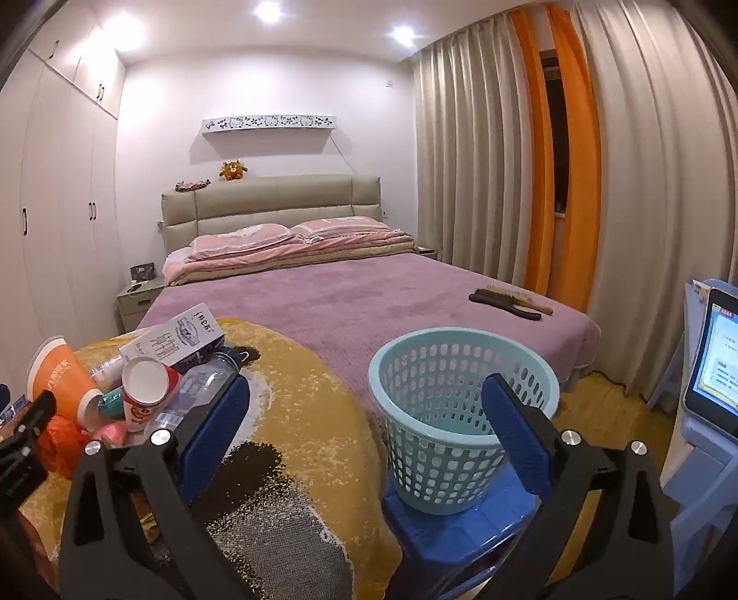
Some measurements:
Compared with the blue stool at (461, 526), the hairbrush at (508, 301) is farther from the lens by 70.3 centimetres.
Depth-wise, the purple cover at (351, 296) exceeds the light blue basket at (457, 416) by 71.6 centimetres.
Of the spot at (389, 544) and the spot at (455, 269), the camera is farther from the spot at (455, 269).
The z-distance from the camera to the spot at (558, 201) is 149.4 centimetres.
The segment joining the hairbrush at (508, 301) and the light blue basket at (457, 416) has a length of 74.2 centimetres.
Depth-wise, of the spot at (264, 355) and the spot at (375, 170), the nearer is the spot at (264, 355).
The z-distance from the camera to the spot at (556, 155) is 140.0 centimetres.
